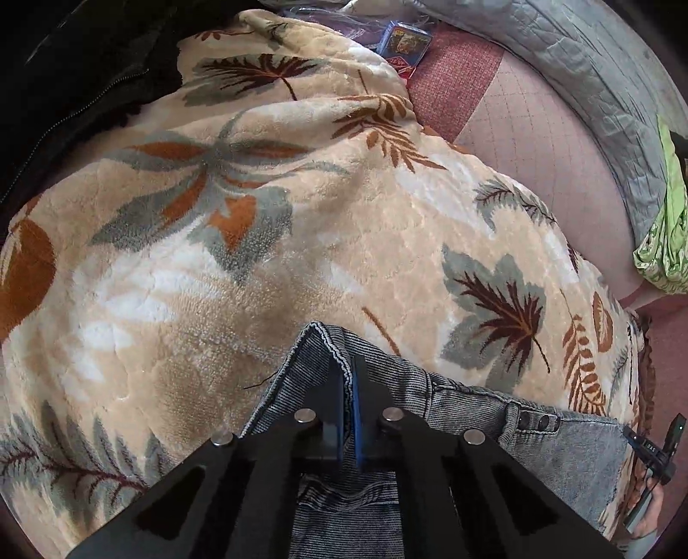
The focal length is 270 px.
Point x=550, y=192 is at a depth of 31 cm.
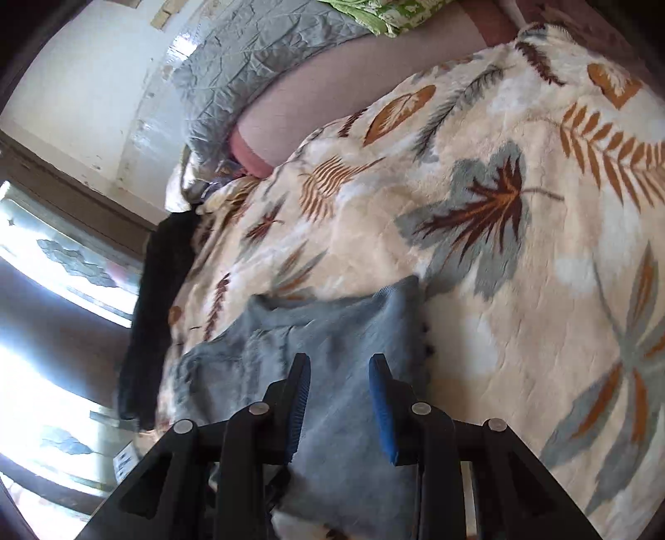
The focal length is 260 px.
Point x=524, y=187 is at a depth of 15 cm.
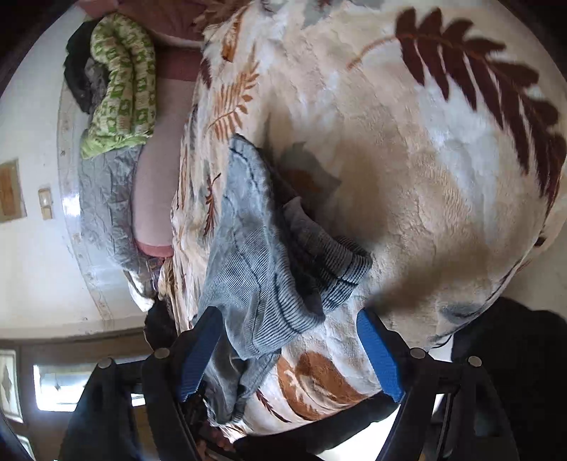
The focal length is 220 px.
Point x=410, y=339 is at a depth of 10 cm.
